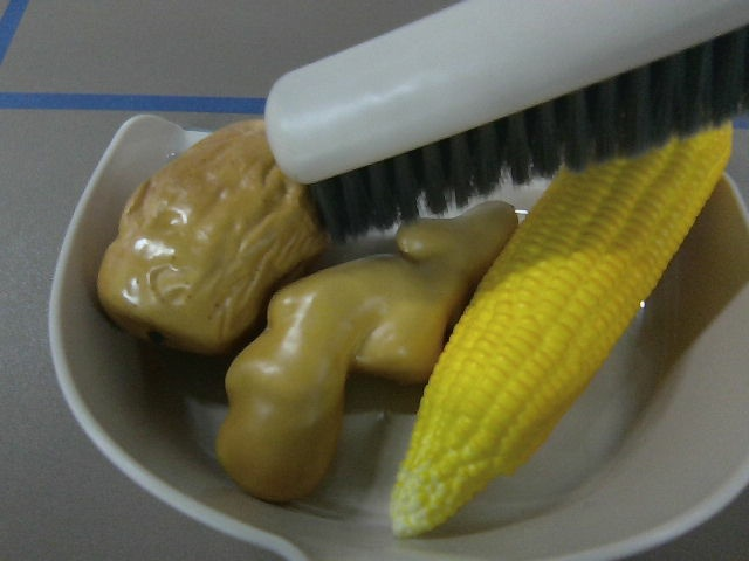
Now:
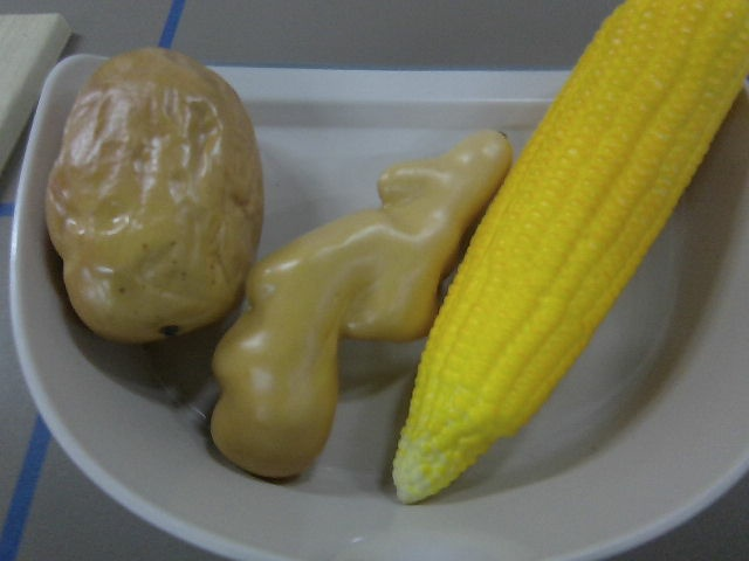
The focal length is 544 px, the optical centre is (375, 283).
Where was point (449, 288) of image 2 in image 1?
moved
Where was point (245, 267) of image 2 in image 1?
moved
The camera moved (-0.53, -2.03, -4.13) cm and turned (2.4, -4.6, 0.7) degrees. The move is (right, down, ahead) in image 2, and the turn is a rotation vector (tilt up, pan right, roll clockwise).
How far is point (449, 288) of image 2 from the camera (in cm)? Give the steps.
In image 1: it moved, so can't triangulate
Depth by eye ≈ 17.3 cm
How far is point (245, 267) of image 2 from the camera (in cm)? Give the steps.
In image 1: it moved, so can't triangulate
Depth by eye ≈ 16.5 cm
